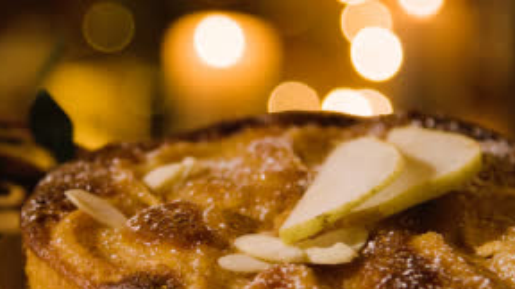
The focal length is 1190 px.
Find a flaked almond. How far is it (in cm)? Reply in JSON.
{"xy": [337, 238], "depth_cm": 40.7}
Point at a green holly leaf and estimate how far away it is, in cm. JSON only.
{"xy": [52, 127], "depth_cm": 52.6}
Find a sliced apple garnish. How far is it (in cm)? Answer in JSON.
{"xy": [424, 170], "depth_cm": 43.2}
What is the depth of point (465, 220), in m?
0.43
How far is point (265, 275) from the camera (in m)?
0.39
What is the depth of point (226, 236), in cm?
41.6
